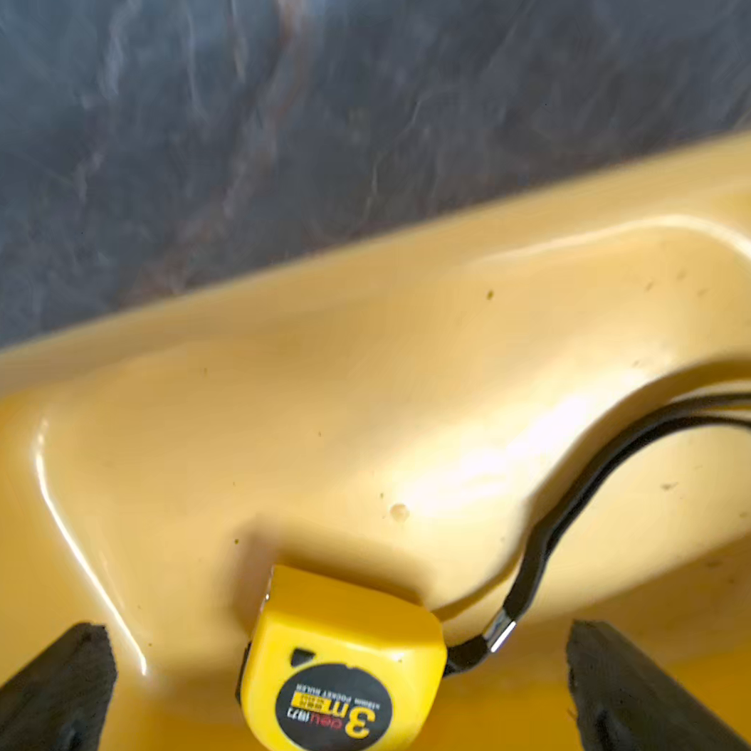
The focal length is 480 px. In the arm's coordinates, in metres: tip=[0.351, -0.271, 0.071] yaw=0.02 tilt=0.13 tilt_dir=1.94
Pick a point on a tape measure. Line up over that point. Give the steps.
Tape measure: at (349, 658)
Where the gripper would land: (335, 493)
Offset right in the image ≈ 0.005 m
Offset up in the image ≈ -0.038 m
Image right, in the arm's axes = (cos(yaw), sin(yaw)) = (cos(0.02), sin(0.02)) = (1.000, 0.020)
Image up, in the arm's axes = (-sin(yaw), cos(yaw)) = (-0.020, 1.000)
Move = offset right × image right + offset up × image up = 0.005 × (1.000, 0.020) + (-0.038) × (-0.020, 1.000) = (0.006, -0.038) m
Goal = tip + move = (0.351, -0.271) + (0.006, -0.038) = (0.357, -0.309) m
Length of the move = √(0.006² + (-0.038)²) = 0.038 m
Lined up already (within 0.02 m)? 0.038 ≥ 0.02, so no
